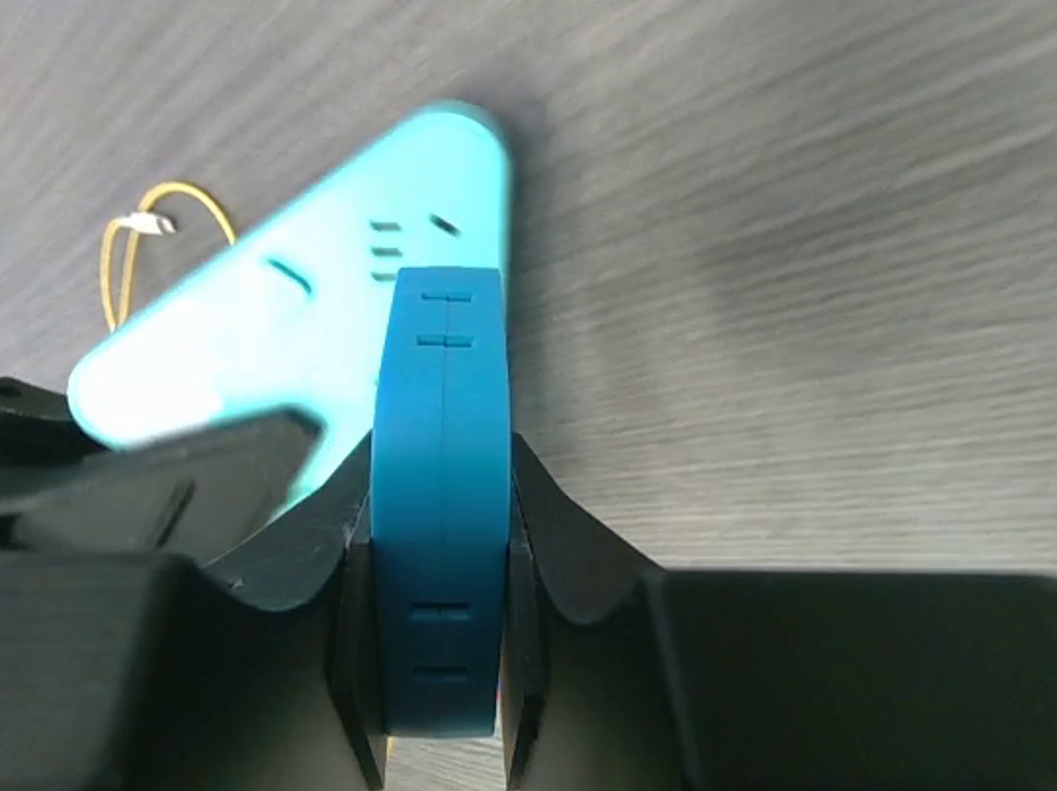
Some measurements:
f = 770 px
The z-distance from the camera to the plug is 0.100 m.
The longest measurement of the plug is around 0.069 m.
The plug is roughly 0.017 m across.
